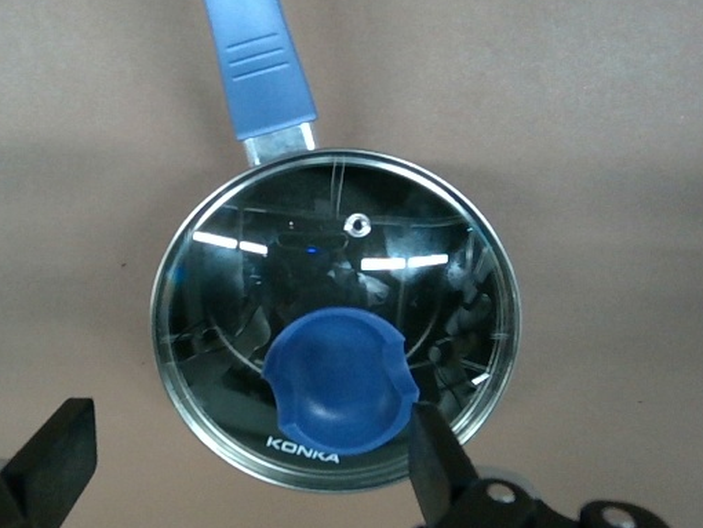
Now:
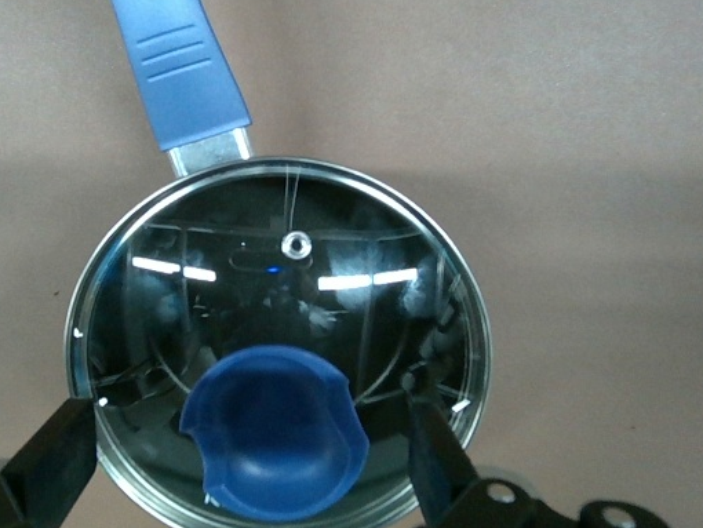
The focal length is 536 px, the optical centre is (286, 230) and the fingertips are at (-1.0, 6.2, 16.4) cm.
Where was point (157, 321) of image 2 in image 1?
[234, 288]
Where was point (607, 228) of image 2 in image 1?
[624, 219]
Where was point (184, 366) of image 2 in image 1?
[238, 327]
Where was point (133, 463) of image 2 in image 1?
[202, 411]
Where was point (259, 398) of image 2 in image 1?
[328, 352]
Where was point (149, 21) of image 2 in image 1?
[239, 29]
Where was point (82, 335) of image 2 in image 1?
[166, 298]
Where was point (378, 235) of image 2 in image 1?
[427, 221]
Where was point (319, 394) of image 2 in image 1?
[378, 350]
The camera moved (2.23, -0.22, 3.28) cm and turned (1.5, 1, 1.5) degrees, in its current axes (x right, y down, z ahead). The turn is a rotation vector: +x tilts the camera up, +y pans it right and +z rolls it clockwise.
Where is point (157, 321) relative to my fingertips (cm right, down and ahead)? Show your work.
In image 1: (234, 288)
Lens distortion: small
Without the rotation = (234, 288) rotated by (-1.5, -1, -1.5) degrees = (226, 304)
Disparity in x = 226 - 157 = 69 px
Pixels from centre = 226 - 286 = -60 px
Depth = (focal length · move right - pixels from centre · move ahead) / disparity = (536 · 2.23 - (-60) · 3.28) / 69 = (1195.28 - (-196.8)) / 69 = 1392.08 / 69 = 20.2 cm
Right of the camera = (x - centre x) · depth / focal length = (157 - 286) · 20.2 / 536 = -4.9 cm
Down from the camera = (y - centre y) · depth / focal length = (321 - 230) · 20.2 / 536 = 3.4 cm
From the fingertips = (right, down, depth) - fingertips = (-4.9, 3.4, 20.2) - (-1.0, 6.2, 16.4) = (-3.9, -2.8, 3.8) cm
Would closing now pinch that exact spot? no
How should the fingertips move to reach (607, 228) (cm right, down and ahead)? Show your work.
In image 1: (624, 219)
Lens distortion: small
Without the rotation = (624, 219) rotated by (-1.5, -1, -1.5) degrees = (611, 224)
Disparity in x = 611 - 607 = 4 px, too small to triangulate
Estimated depth ≈ 29.2 cm
Right of the camera = (x - centre x) · depth / focal length = (607 - 286) · 29.2 / 536 = 17.5 cm
Down from the camera = (y - centre y) · depth / focal length = (228 - 230) · 29.2 / 536 = -0.1 cm
From the fingertips = (right, down, depth) - fingertips = (17.5, -0.1, 29.2) - (-1.0, 6.2, 16.4) = (18.5, -6.3, 12.8) cm
Would closing now pinch that exact spot? no
